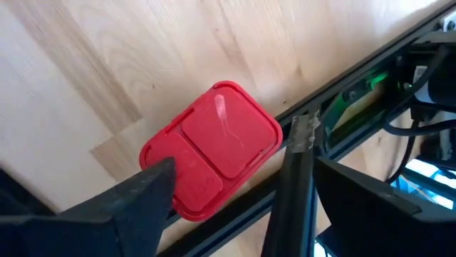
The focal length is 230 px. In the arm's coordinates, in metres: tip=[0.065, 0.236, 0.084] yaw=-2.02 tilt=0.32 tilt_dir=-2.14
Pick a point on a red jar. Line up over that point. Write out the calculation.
Red jar: at (212, 148)
Going straight down, the gripper lands at: (243, 160)
Gap right in the picture ≈ -0.014 m
Gap up in the picture ≈ 0.004 m
Picture right, in the arm's axes = (cos(yaw), sin(yaw)) = (cos(-2.02), sin(-2.02)) = (-0.434, -0.901)
Picture up, in the arm's axes = (-sin(yaw), cos(yaw)) = (0.901, -0.434)
Move = gap right × picture right + gap up × picture up = -0.014 × (-0.434, -0.901) + 0.004 × (0.901, -0.434) = (0.010, 0.011) m
Goal = tip + move = (0.065, 0.236) + (0.010, 0.011) = (0.075, 0.247) m
Length of the move = √(0.010² + 0.011²) = 0.015 m
Lined up before the move (within 0.02 m)? 0.015 < 0.02, so yes
